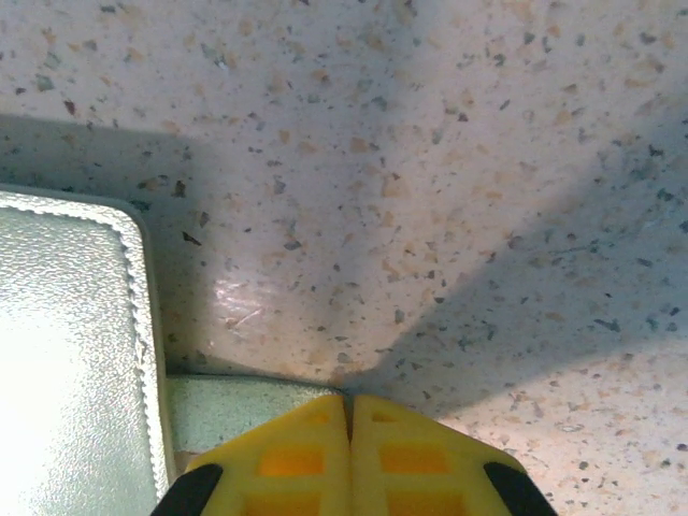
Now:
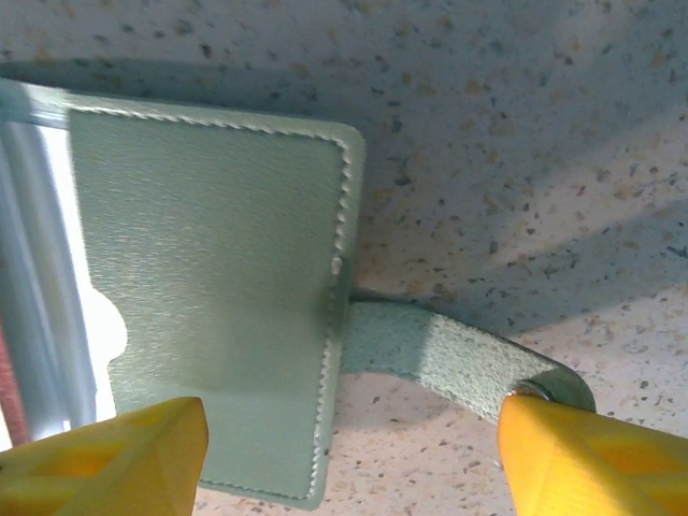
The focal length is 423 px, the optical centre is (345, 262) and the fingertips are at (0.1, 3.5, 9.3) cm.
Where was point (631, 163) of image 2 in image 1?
[545, 229]
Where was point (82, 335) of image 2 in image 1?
out of view
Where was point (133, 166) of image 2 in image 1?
out of view
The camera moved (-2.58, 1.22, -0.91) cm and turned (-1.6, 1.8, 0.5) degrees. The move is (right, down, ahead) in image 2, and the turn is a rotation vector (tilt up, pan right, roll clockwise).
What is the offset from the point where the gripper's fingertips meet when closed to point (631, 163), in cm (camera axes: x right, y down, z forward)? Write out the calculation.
Same point in image 1: (545, 229)
Lens distortion: small
Corrected for the turn = (545, 229) rotated by (1.6, -1.8, -0.5) degrees = (529, 216)
Disparity in x = 529 − 631 = -102 px
Pixels from centre = 529 − 345 = 184 px
Depth = (focal length × move right − pixels from centre × move ahead) ÷ disparity = (423 × (-2.58) − 184 × (-0.91)) ÷ (-102) = (-1091.34 − (-167.44)) ÷ (-102) = -923.9 ÷ (-102) = 9.1 cm
Right of the camera = (x − centre x) × depth ÷ focal length = (631 − 345) × 9.1 ÷ 423 = 6.2 cm
Down from the camera = (y − centre y) × depth ÷ focal length = (163 − 262) × 9.1 ÷ 423 = -2.1 cm
Offset = (right, down, depth) − fingertips = (6.2, -2.1, 9.1) − (0.1, 3.5, 9.3) = (6.1, -5.6, -0.2) cm
Would the fingertips close on that exact spot? no
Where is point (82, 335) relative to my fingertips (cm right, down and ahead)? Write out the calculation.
Same point in image 1: out of view, so can't triangulate
Depth by eye ≈ 10.4 cm
Right of the camera = (x − centre x) × depth ÷ focal length = (82 − 345) × 10.4 ÷ 423 = -6.5 cm
Down from the camera = (y − centre y) × depth ÷ focal length = (335 − 262) × 10.4 ÷ 423 = 1.8 cm
Offset = (right, down, depth) − fingertips = (-6.5, 1.8, 10.4) − (0.1, 3.5, 9.3) = (-6.6, -1.7, 1.1) cm
Would the fingertips close on that exact spot? no
